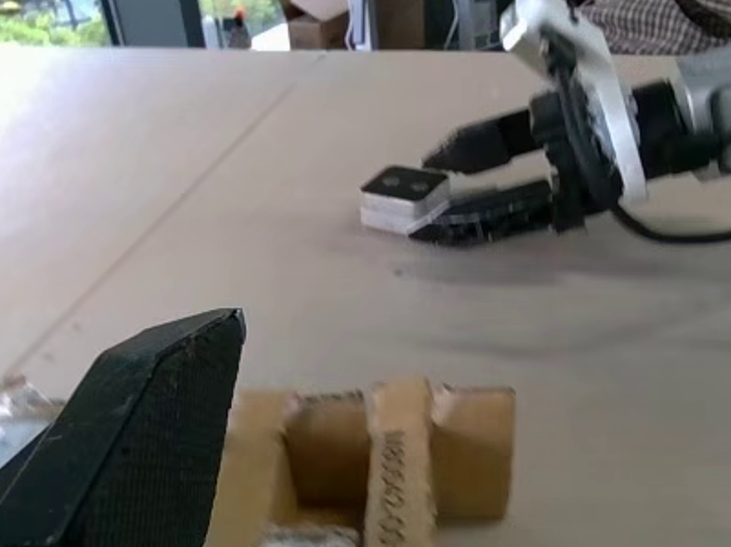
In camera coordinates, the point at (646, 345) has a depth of 29.2 centimeters.
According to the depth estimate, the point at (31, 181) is 49.6 centimeters from the camera.
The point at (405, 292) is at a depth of 34.1 centimeters.
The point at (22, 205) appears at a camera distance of 46.4 centimeters.
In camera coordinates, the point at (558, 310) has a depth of 31.8 centimeters.
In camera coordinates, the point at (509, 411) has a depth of 21.1 centimeters.
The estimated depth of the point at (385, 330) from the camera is 31.8 centimeters.
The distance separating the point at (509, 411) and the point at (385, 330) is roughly 11.3 centimeters.
